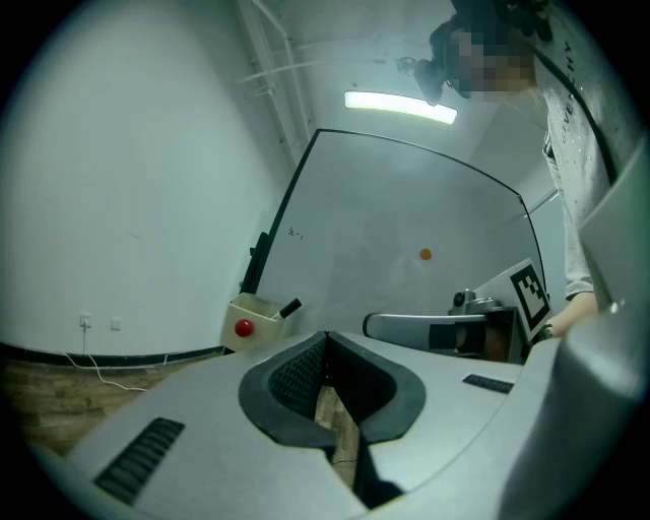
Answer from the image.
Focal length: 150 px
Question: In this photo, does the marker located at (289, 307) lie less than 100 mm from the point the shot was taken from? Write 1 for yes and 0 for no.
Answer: 0

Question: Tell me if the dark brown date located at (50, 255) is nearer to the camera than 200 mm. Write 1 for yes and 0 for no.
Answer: I don't see the dark brown date anywhere in the frame.

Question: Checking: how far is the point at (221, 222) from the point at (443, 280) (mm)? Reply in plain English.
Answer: That's roughly 2059 mm.

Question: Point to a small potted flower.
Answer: I can't spot any small potted flower.

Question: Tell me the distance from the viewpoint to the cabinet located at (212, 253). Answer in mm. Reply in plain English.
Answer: I can't spot any cabinet.

